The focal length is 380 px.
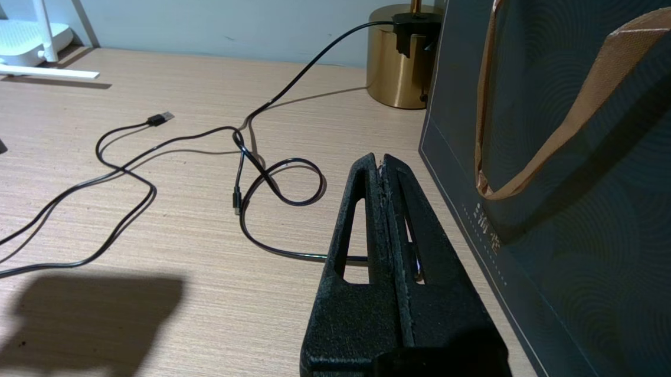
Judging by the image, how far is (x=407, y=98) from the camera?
1.752ft

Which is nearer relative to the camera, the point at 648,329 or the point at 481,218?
the point at 648,329

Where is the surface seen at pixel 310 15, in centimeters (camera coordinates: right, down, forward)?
(-4.1, -27.5, 60.1)

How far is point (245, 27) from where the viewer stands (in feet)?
2.063

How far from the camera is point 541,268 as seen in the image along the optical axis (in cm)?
26.1

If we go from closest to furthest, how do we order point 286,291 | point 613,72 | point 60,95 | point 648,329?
point 613,72, point 648,329, point 286,291, point 60,95

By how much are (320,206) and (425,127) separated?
5.89 inches

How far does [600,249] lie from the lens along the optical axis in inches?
8.09

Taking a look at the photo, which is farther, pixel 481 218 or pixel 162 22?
pixel 162 22

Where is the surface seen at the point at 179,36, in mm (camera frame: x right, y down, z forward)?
(-267, -261, 655)

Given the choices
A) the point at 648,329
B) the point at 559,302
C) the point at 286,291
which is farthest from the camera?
the point at 286,291

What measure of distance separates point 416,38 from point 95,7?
54.0 cm

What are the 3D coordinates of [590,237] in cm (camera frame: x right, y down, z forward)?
(14.5, 2.8, 21.2)

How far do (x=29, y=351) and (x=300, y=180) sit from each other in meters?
0.270

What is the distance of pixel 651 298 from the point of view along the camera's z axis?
0.179 m

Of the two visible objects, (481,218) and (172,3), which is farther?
(172,3)

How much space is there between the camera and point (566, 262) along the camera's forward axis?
0.768 ft

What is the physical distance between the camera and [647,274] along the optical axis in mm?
180

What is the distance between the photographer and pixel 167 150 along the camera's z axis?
474 mm

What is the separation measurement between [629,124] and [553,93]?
5.3cm

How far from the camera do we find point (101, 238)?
375 millimetres

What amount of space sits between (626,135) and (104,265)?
40.1 cm

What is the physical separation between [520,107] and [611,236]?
10.0cm
